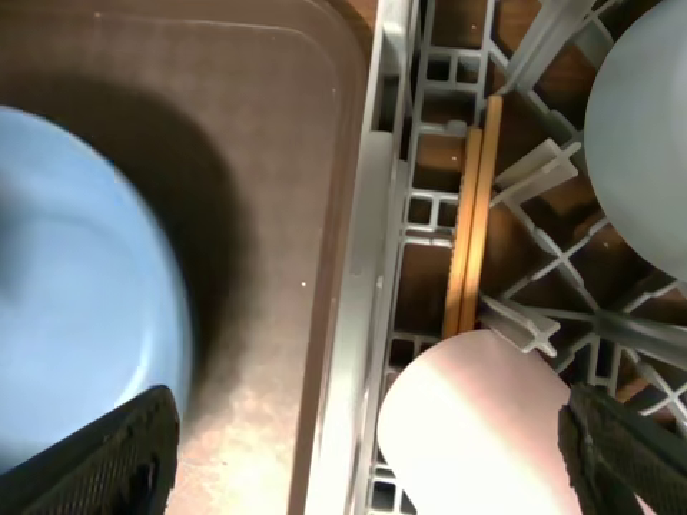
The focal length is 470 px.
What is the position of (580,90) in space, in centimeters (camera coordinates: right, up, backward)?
(11.3, 8.0, -21.6)

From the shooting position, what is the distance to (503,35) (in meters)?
0.220

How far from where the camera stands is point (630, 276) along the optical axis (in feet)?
0.693

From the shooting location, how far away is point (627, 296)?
20.6 cm

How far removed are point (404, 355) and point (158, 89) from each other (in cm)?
18.5

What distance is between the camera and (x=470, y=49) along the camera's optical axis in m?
0.218

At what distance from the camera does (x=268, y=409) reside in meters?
0.236

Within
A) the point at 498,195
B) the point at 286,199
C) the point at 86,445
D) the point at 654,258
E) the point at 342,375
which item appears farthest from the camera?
the point at 286,199

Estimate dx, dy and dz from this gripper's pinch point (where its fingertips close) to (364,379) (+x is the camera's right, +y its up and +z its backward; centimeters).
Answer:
(0.3, -0.3, -4.6)

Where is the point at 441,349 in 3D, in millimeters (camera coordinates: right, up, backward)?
(36, -34, -171)

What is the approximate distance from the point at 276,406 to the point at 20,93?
0.709 feet

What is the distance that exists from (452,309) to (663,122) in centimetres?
10.5

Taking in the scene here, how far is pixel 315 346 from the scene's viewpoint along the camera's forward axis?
0.231m

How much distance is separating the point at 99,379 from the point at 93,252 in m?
0.067

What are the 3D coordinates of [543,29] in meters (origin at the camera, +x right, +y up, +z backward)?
(0.069, 0.079, -0.156)

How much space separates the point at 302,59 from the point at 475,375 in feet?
0.571

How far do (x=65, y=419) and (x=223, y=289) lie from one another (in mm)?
111

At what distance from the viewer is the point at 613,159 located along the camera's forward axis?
0.158m

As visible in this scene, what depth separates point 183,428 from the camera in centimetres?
24.2

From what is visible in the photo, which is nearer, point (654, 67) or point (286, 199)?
point (654, 67)

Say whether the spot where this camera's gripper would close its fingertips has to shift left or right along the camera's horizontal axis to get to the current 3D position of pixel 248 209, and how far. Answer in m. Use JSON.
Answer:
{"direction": "left", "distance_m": 0.052}

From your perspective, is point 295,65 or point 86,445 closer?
point 86,445

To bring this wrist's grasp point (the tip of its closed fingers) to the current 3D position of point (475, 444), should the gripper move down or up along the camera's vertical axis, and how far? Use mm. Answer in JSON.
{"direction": "down", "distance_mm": 22}

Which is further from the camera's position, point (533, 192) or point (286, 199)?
point (286, 199)

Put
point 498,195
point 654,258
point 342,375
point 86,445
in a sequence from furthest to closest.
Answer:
point 498,195 → point 654,258 → point 342,375 → point 86,445

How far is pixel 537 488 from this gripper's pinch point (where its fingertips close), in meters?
0.062

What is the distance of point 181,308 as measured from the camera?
0.222m
